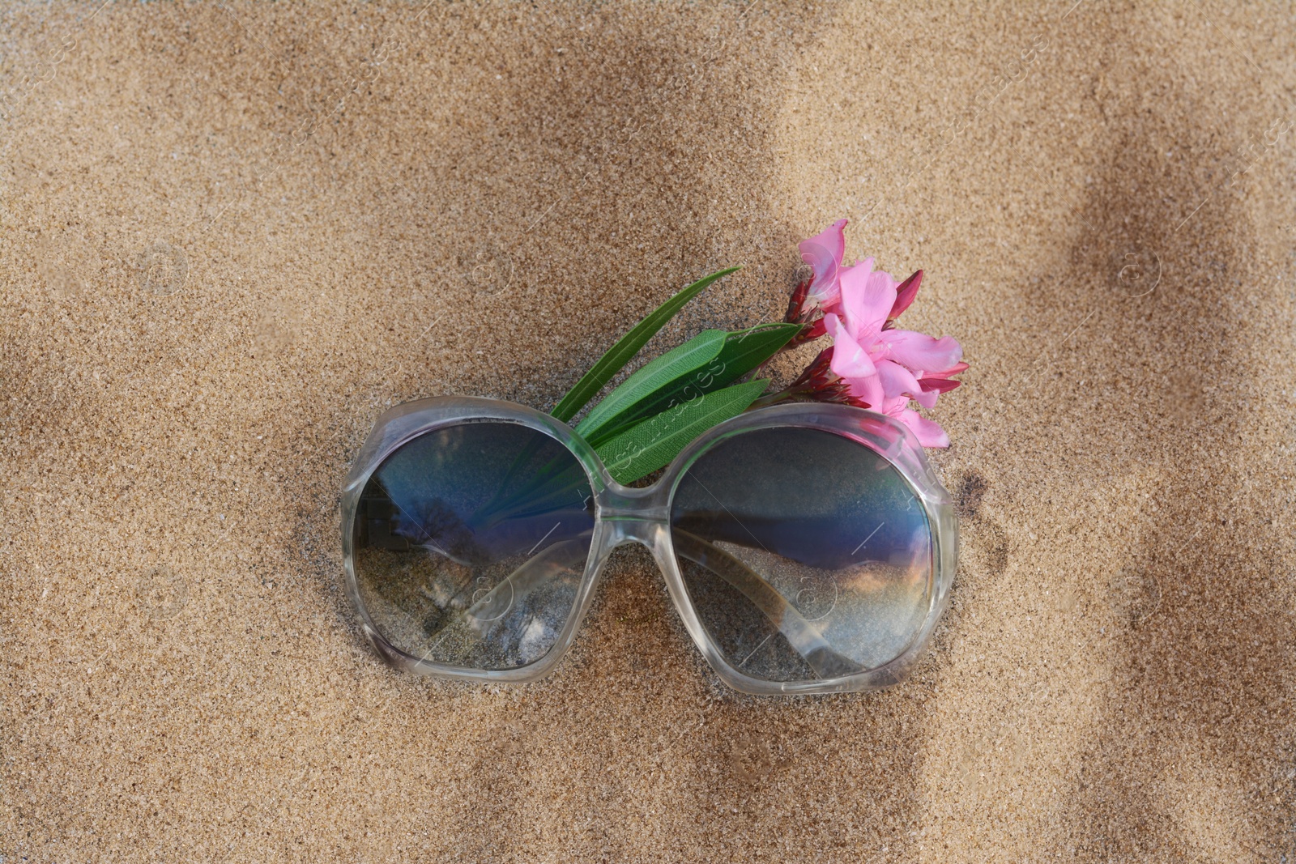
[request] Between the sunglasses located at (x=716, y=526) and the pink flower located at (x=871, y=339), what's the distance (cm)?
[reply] 5.7cm
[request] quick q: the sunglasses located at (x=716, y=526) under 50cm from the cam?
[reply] yes
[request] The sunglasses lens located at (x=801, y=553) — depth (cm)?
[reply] 22.6cm
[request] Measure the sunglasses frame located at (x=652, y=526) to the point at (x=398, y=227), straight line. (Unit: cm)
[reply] 10.0cm
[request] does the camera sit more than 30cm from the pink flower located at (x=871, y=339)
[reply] no
